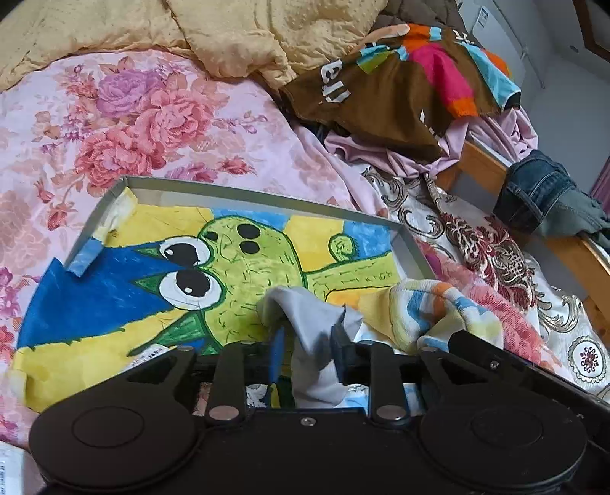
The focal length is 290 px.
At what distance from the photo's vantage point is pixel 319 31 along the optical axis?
0.49m

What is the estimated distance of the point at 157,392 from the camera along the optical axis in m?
0.06

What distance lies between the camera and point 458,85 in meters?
0.39

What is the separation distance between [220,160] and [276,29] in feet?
1.53

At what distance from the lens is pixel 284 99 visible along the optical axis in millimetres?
485

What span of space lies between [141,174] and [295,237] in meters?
0.24

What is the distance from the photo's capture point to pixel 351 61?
0.48 metres

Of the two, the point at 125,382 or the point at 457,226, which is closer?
the point at 125,382

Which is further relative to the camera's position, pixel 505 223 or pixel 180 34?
pixel 180 34

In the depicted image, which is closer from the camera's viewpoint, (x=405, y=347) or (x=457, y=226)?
(x=405, y=347)

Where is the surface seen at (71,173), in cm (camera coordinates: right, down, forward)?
(-32.2, -12.3, 27.3)

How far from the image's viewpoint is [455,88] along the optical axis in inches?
15.19

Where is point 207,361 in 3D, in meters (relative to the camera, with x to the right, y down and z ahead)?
(-0.035, 0.034, 0.090)

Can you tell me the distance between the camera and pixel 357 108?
0.45 meters

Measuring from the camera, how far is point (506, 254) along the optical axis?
0.32 m

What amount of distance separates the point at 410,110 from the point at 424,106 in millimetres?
42

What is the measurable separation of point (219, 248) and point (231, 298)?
60mm
